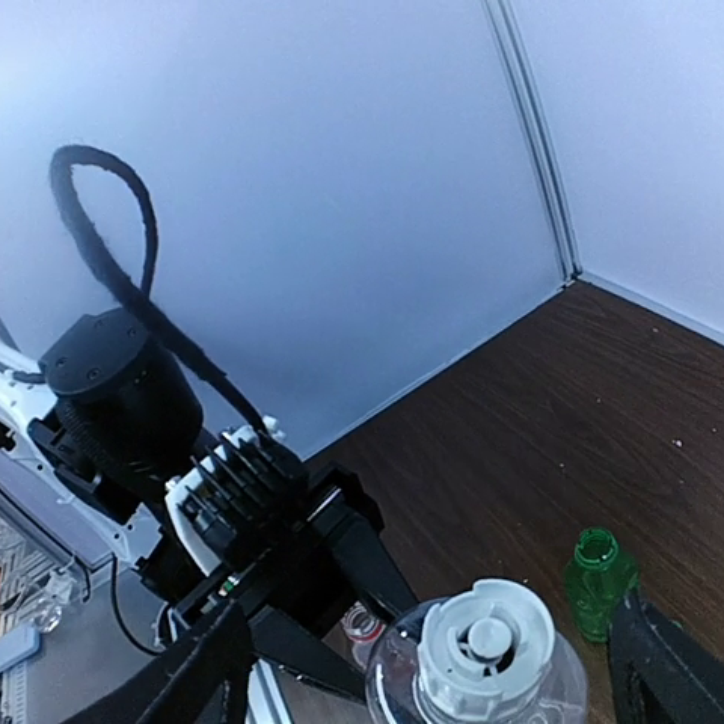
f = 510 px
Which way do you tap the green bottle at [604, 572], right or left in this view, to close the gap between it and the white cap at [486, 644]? left
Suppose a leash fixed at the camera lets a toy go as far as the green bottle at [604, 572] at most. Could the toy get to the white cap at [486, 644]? yes
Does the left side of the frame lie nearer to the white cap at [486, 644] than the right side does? no
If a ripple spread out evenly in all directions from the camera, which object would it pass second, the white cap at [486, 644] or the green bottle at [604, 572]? the green bottle
